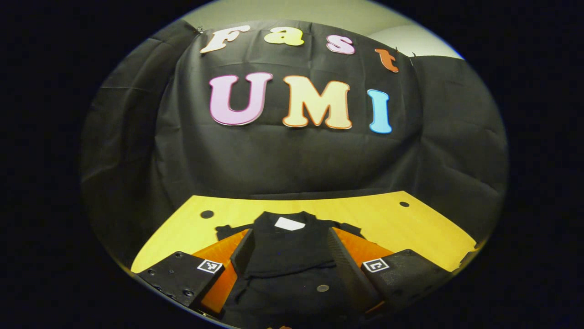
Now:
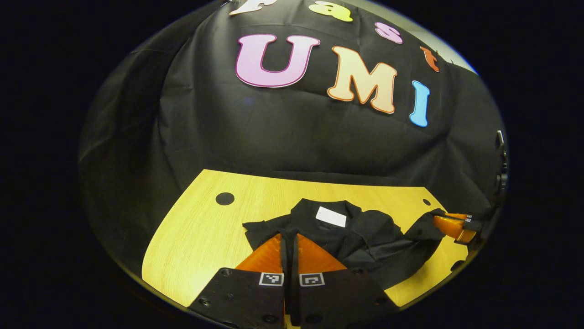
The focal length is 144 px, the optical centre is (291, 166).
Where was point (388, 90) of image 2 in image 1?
[342, 107]
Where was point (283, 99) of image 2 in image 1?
[249, 133]
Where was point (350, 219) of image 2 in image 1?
[306, 225]
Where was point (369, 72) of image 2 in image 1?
[320, 94]
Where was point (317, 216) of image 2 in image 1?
[276, 224]
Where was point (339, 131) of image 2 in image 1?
[301, 154]
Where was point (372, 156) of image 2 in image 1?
[340, 171]
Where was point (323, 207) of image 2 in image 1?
[283, 218]
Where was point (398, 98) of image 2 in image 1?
[355, 110]
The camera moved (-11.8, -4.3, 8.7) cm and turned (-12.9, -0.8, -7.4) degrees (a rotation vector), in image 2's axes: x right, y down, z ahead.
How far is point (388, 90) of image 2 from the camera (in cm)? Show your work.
Same point in image 1: (342, 107)
Lens distortion: too large to triangulate
Depth ≈ 43.7 cm
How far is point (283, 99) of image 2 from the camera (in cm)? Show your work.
Same point in image 1: (249, 133)
Lens distortion: too large to triangulate
Depth ≈ 45.9 cm
